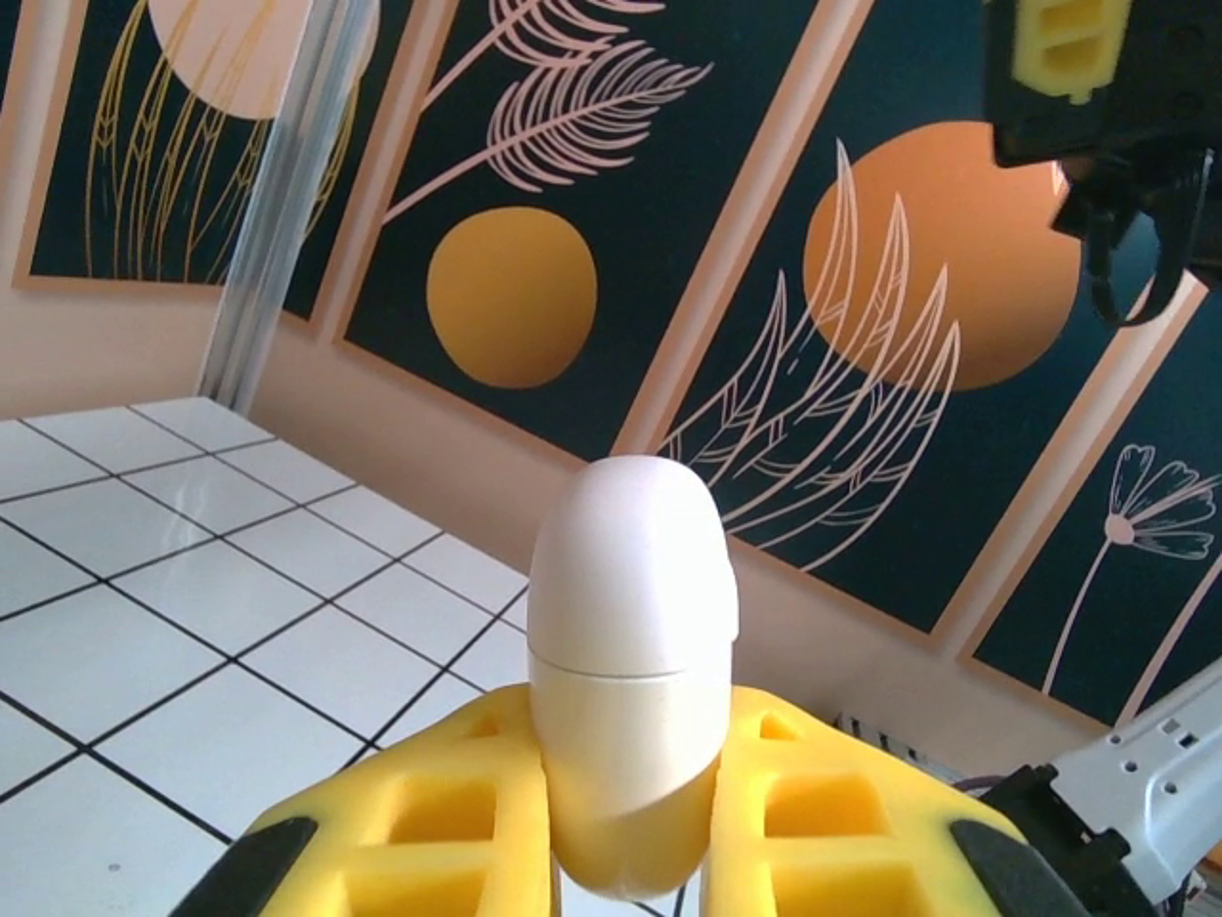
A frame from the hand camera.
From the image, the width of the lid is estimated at 2.0 centimeters.
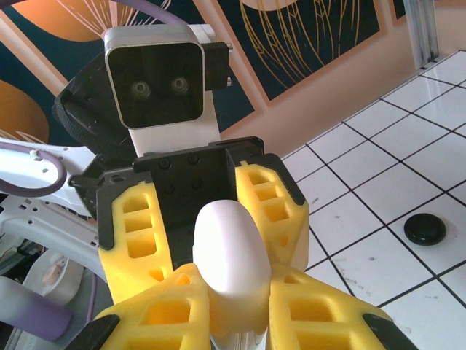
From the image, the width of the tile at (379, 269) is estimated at 9.5 centimeters.
